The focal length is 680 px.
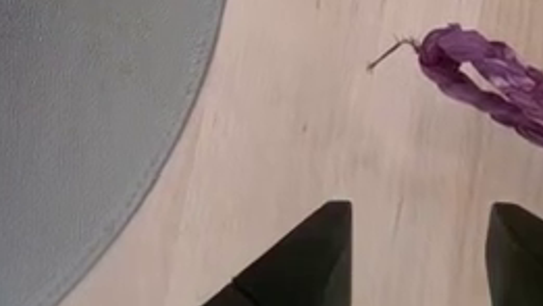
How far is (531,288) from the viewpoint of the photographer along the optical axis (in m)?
0.08

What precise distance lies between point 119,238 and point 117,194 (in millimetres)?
16

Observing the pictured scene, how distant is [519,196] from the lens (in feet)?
0.79

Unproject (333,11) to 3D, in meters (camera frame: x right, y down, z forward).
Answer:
(0.025, -0.056, 0.265)

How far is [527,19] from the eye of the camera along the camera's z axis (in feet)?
0.80

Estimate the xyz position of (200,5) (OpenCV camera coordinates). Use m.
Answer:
(-0.028, -0.060, 0.277)

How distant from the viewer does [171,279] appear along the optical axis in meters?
0.25

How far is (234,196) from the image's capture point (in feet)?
0.83

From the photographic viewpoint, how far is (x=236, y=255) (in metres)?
0.25

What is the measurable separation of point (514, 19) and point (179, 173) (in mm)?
139

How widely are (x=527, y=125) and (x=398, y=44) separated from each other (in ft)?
0.27

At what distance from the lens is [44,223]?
10.12 inches

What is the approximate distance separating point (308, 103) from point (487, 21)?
75 millimetres

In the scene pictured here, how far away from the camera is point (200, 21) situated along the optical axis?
0.904 ft

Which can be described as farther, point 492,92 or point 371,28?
point 371,28

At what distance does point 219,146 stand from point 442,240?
0.09m

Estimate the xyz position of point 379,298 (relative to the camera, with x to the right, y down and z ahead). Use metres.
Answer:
(0.039, 0.051, 0.237)

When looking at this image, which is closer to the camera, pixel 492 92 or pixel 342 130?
pixel 492 92

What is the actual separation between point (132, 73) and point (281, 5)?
65 mm

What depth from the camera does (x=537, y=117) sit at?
176mm
